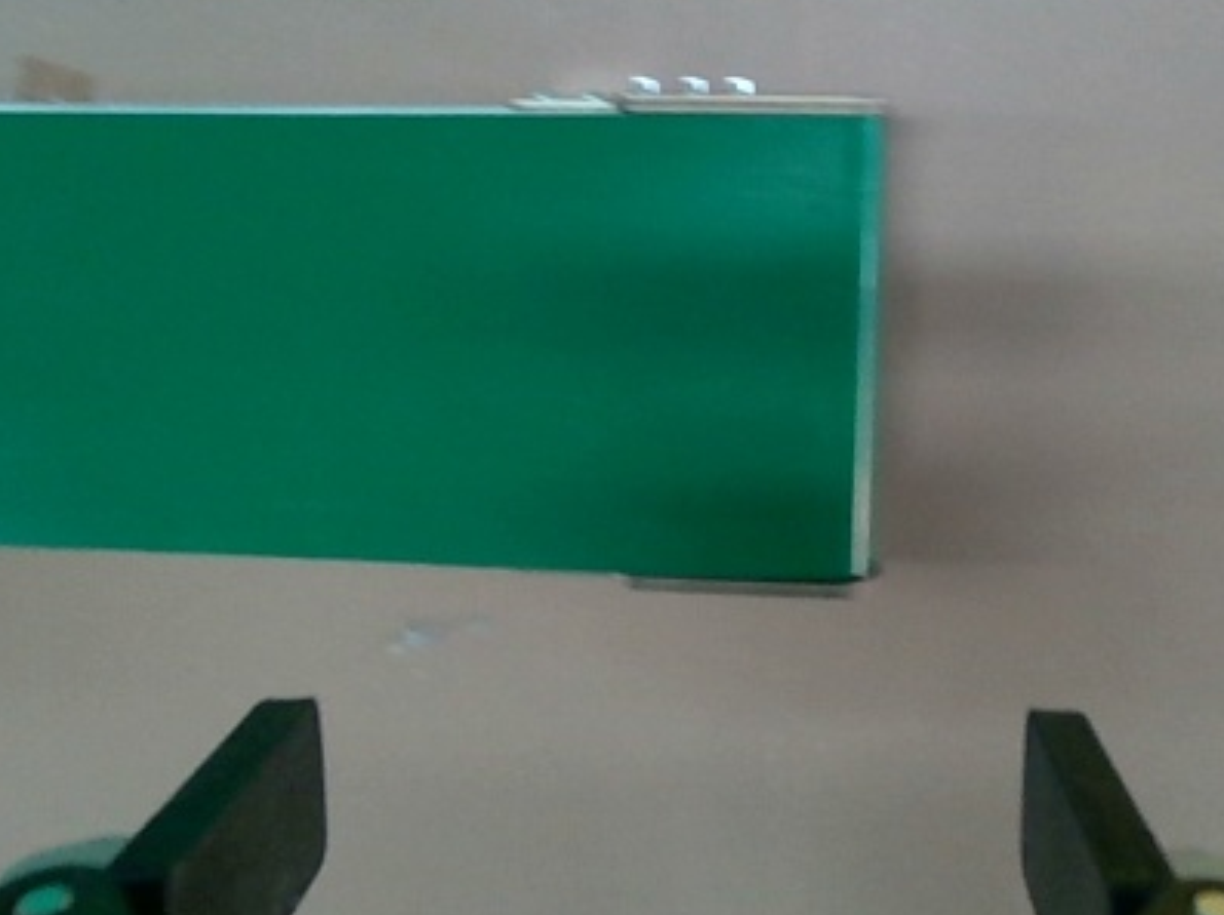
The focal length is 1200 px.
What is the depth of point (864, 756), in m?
0.48
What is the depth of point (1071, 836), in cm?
12.4
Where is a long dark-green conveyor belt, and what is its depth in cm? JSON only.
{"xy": [325, 334], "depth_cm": 38.2}
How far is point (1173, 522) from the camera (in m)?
0.45
